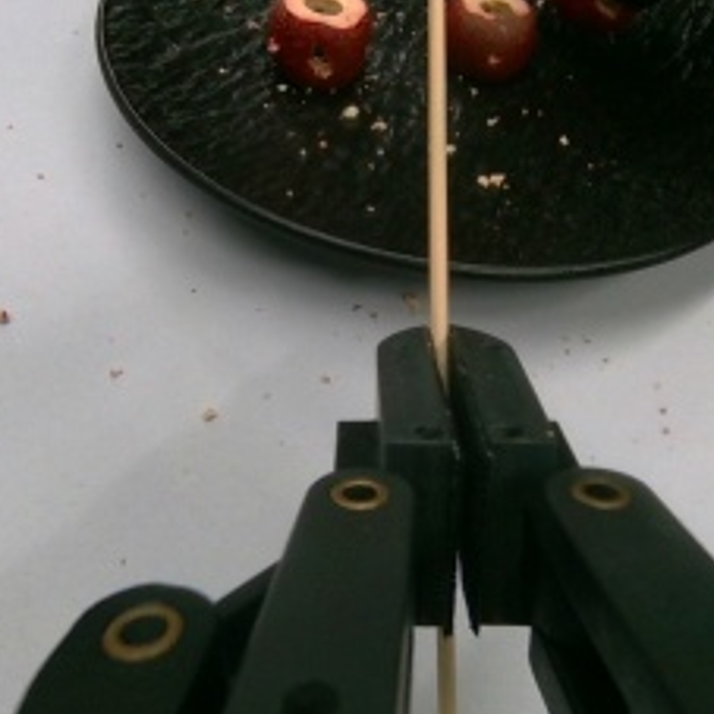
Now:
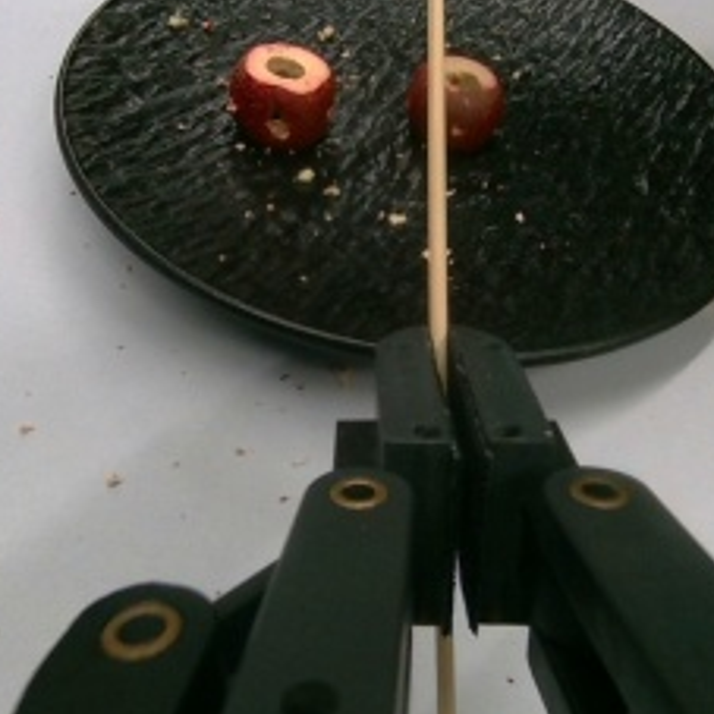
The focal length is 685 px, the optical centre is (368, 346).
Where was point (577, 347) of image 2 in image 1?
[644, 255]
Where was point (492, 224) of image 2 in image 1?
[538, 149]
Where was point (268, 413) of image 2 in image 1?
[347, 342]
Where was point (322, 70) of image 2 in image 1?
[359, 5]
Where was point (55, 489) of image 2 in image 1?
[154, 426]
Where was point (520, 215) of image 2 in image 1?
[564, 138]
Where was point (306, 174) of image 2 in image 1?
[351, 111]
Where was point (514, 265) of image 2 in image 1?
[566, 186]
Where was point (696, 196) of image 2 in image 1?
out of view
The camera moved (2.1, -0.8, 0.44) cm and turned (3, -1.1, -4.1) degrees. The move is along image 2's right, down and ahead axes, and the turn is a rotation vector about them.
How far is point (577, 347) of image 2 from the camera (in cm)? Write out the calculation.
Match in image 1: (644, 255)
Lens distortion: small
Corrected for the turn = (644, 255) rotated by (-3, 1.1, 4.1) degrees = (663, 311)
Shift in x = 663 - 577 = 86 px
Pixels from centre = 663 - 368 = 295 px
Depth = (focal length * move right - pixels from centre * move ahead) / shift = (685 * 2.1 - 295 * 0.44) / 86 = (1438.5 - 129.8) / 86 = 1308.7 / 86 = 15.2 cm
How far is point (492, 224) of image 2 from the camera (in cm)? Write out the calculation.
Match in image 1: (538, 149)
Lens distortion: small
Corrected for the turn = (538, 149) rotated by (-3, 1.1, 4.1) degrees = (562, 199)
Shift in x = 562 - 492 = 70 px
Pixels from centre = 562 - 368 = 194 px
Depth = (focal length * move right - pixels from centre * move ahead) / shift = (685 * 2.1 - 194 * 0.44) / 70 = (1438.5 - 85.36) / 70 = 1353.14 / 70 = 19.3 cm
